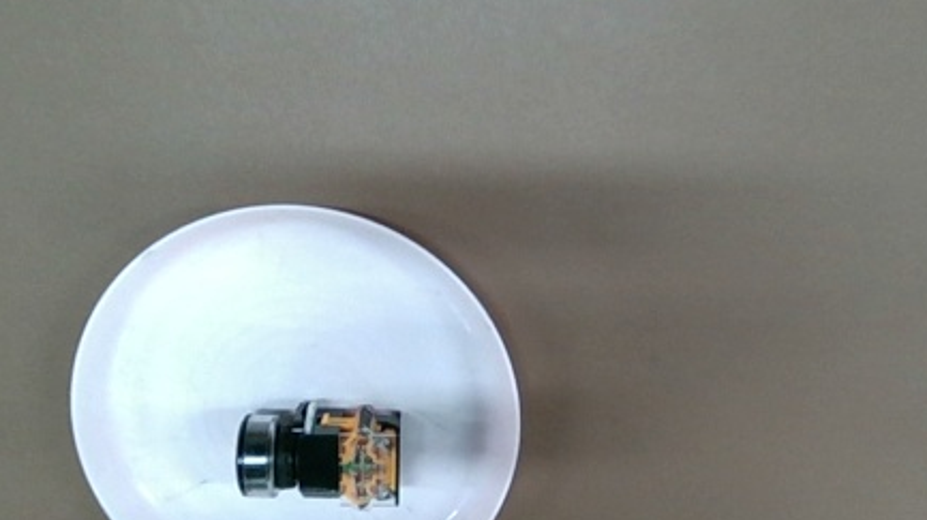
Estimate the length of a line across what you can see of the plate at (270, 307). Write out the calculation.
Real size ≈ 18.4 cm
Opposite edges: (71, 411), (519, 411)
Size in the image = 519 − 71 = 448 px
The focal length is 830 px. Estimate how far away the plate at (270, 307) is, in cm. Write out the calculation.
Depth = focal length × real size ÷ size in the image = 830 × 18.4 ÷ 448 = 34.1 cm
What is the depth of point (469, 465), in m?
0.364
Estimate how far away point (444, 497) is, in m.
0.370
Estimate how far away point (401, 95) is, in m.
0.320
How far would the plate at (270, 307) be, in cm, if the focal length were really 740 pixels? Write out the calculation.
Depth = focal length × real size ÷ size in the image = 740 × 18.4 ÷ 448 = 30.4 cm
